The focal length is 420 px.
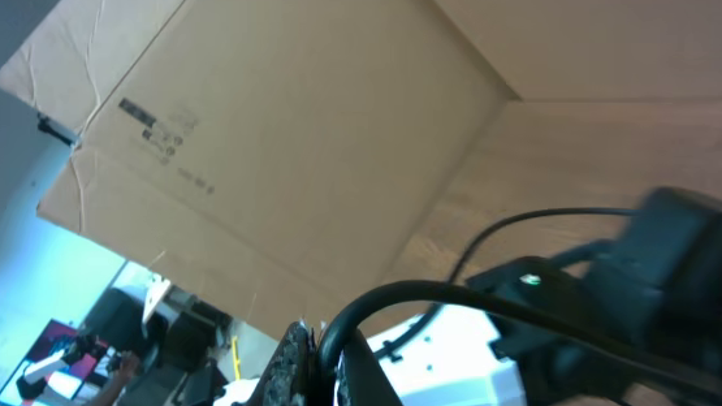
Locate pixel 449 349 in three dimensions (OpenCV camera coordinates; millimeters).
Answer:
(51, 85, 250)

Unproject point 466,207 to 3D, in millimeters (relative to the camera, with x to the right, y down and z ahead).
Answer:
(221, 9, 906)

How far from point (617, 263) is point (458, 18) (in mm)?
703

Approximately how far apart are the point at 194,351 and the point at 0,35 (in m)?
2.938

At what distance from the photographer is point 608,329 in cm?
24.4

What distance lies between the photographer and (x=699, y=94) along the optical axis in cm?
63.0

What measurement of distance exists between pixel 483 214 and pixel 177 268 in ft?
2.026

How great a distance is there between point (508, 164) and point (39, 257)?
156.77 inches

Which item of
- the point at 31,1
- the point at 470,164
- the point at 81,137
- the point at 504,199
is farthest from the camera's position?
the point at 31,1

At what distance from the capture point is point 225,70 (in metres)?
0.777

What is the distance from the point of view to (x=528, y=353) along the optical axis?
0.233m

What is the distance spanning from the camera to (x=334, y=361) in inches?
3.15

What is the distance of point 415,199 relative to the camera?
1003 millimetres

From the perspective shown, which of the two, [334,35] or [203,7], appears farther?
[334,35]

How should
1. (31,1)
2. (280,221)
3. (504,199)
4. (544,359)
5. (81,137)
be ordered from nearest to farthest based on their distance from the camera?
(544,359) → (81,137) → (504,199) → (280,221) → (31,1)

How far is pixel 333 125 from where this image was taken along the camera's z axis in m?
0.886

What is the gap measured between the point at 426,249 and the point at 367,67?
410mm

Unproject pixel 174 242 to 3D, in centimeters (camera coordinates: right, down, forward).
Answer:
(-36.5, 7.8, 80.8)

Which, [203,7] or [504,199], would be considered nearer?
[203,7]

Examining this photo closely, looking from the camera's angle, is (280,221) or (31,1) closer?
(280,221)

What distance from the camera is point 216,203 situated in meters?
0.826

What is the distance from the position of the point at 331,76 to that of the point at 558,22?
16.43 inches

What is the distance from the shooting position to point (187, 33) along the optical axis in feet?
2.422
